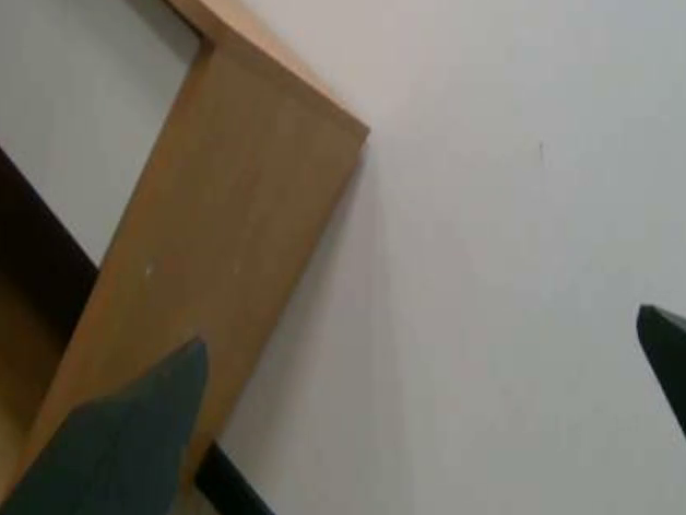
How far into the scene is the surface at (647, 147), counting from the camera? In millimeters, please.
Close to 558 mm.

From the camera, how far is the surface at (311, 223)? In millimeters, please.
645 mm, roughly.

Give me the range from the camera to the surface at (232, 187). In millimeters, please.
The camera is 466 mm from the surface at (232, 187).

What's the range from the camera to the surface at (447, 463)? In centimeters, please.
It's about 63.5 cm away.

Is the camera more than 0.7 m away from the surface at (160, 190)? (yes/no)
No.

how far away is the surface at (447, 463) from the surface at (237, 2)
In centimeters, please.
My estimate is 51.8 cm.

